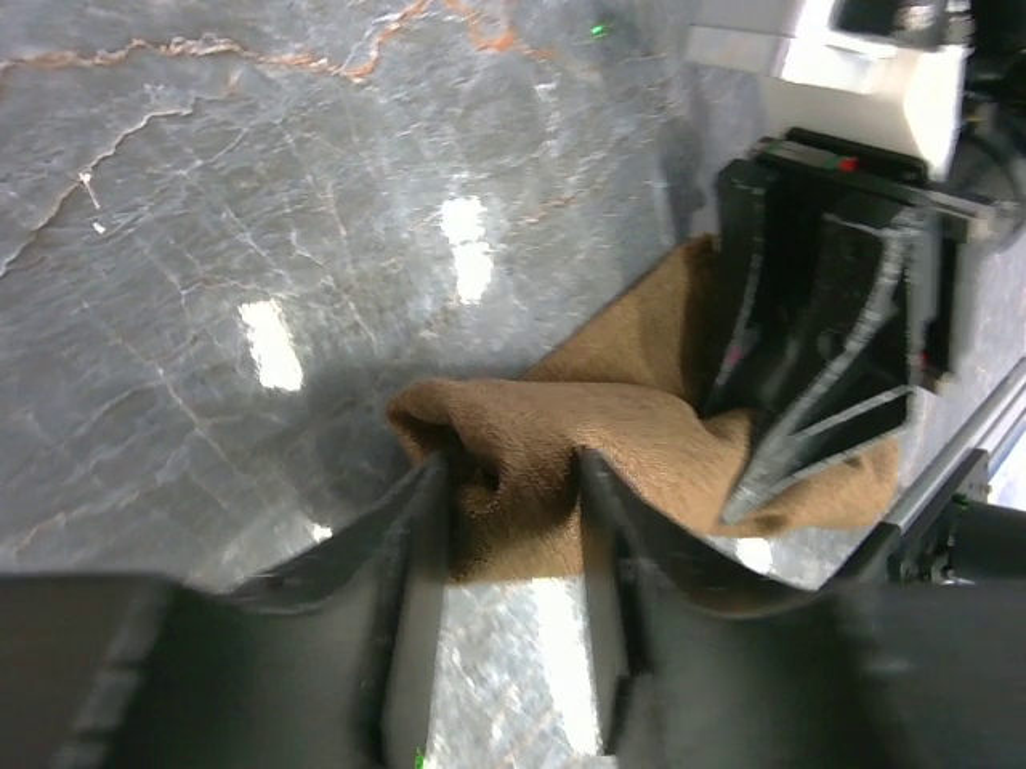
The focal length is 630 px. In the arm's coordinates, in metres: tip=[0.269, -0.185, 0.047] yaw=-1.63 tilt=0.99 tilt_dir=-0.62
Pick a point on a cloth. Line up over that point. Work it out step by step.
Cloth: at (614, 391)
Spot straight below the gripper: (513, 465)
Offset right in the picture ≈ 0.058 m
Offset up in the picture ≈ 0.011 m
Picture right, in the arm's axes = (cos(yaw), sin(yaw)) = (cos(-1.63), sin(-1.63)) = (-0.059, -0.998)
Picture up, in the arm's axes = (-sin(yaw), cos(yaw)) = (0.998, -0.059)
Move = offset right * picture right + offset up * picture up = 0.058 * (-0.059, -0.998) + 0.011 * (0.998, -0.059) = (0.008, -0.059) m
Target = tip + move = (0.269, -0.185) + (0.008, -0.059) = (0.277, -0.244) m
Length of the move = sqrt(0.008^2 + (-0.059)^2) = 0.060 m
Lined up already (within 0.02 m)? 0.060 >= 0.02, so no
